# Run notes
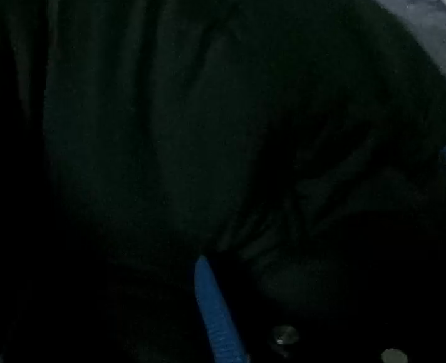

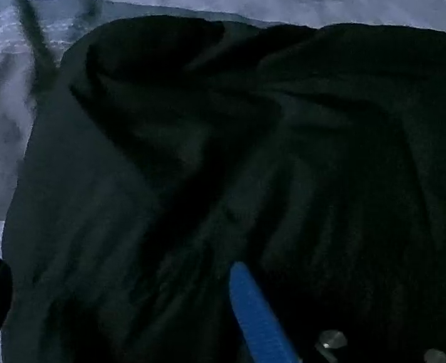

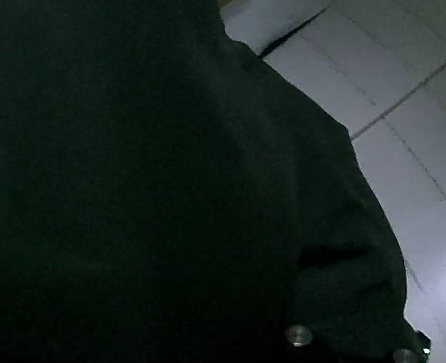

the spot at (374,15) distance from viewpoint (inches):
76
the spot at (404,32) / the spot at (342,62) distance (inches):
16
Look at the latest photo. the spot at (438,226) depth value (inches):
56
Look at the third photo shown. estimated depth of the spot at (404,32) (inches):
71
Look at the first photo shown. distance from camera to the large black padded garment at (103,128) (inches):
5
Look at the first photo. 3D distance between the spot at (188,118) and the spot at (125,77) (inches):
1
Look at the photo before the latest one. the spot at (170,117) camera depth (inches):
7
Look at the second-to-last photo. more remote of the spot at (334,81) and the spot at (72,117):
spot at (334,81)
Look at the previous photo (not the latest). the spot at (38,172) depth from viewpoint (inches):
6
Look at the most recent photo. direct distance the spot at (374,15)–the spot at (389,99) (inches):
22
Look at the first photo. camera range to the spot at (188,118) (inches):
5
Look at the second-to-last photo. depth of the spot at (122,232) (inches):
5
